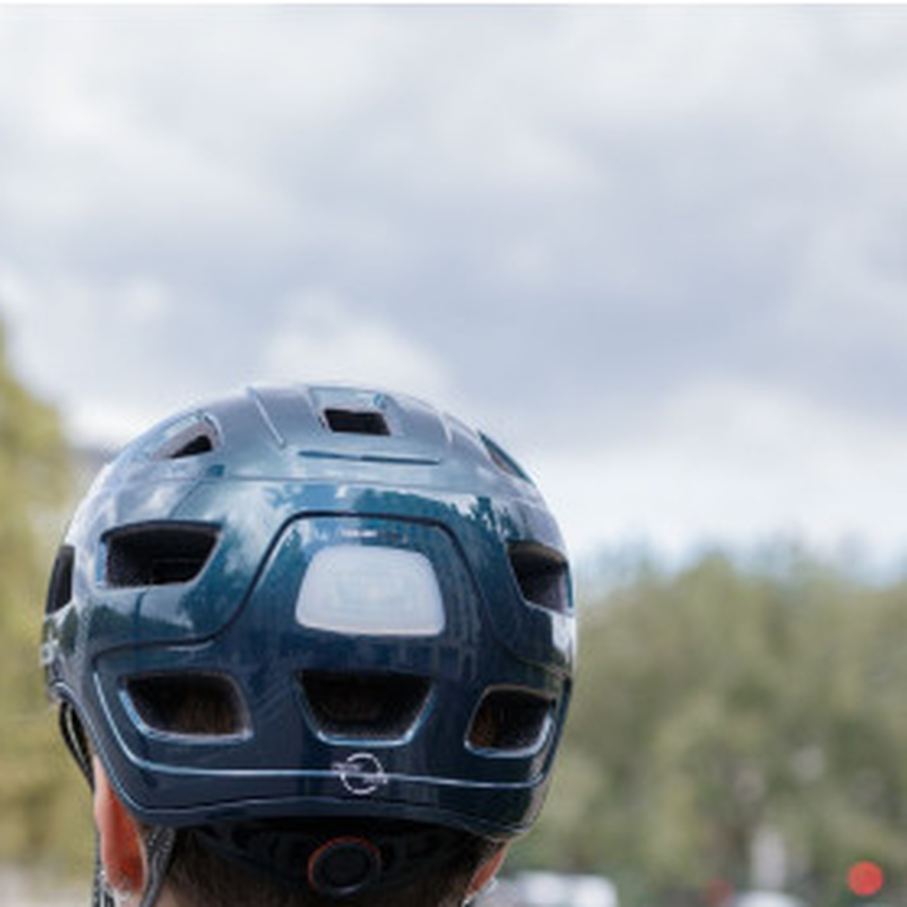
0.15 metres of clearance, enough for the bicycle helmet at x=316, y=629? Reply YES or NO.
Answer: NO
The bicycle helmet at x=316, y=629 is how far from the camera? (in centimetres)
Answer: The bicycle helmet at x=316, y=629 sits about 119.1 centimetres away.
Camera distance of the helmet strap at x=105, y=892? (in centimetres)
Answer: 128.5 centimetres, roughly.
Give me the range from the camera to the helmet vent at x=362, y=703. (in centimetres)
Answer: It's roughly 122.3 centimetres from the lens.
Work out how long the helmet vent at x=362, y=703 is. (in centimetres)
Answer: About 4.9 centimetres, I think.
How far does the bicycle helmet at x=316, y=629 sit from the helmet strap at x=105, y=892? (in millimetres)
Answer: About 169 millimetres, straight-line.
